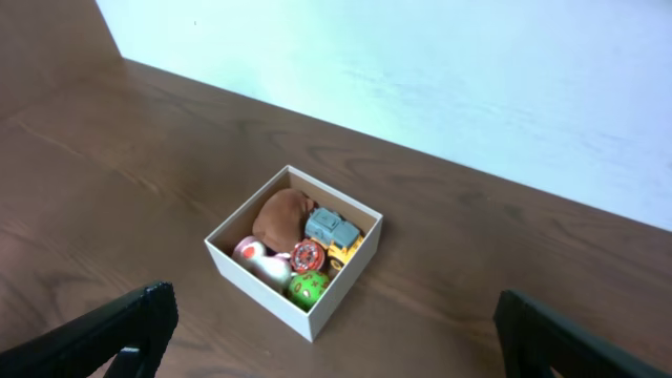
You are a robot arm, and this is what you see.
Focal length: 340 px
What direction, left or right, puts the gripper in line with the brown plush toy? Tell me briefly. Left, judging by the image.
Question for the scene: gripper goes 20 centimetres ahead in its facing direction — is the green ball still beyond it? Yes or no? Yes.
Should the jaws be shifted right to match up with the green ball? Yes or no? No.
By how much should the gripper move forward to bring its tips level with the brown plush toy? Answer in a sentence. I'd say 40.6 centimetres.
